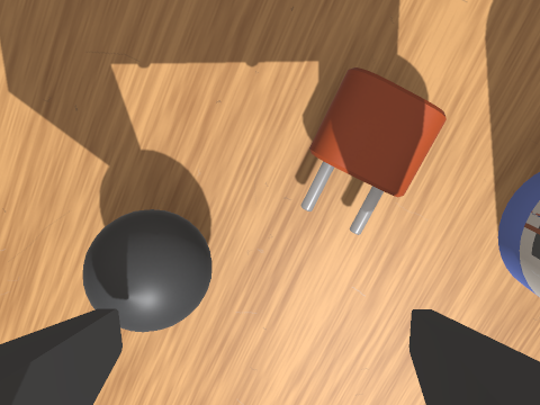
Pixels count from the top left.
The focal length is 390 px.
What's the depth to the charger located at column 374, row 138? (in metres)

0.116

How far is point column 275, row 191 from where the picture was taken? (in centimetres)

14.6

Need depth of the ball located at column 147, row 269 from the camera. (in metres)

0.115

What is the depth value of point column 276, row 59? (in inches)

5.3

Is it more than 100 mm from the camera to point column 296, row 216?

yes

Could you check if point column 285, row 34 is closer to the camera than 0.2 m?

yes

